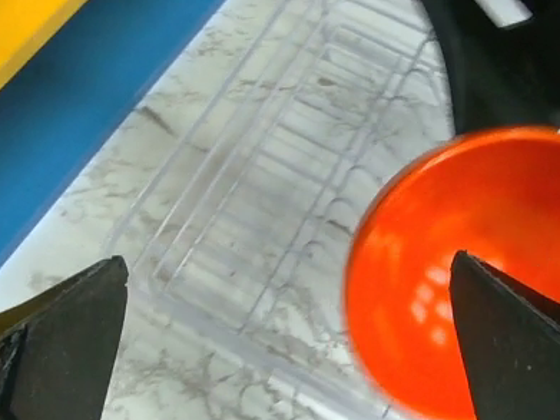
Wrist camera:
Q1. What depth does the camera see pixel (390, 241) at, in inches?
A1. 8 in

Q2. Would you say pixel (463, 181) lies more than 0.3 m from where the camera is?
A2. No

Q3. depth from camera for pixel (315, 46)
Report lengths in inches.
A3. 20 in

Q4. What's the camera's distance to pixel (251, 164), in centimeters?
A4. 46 cm

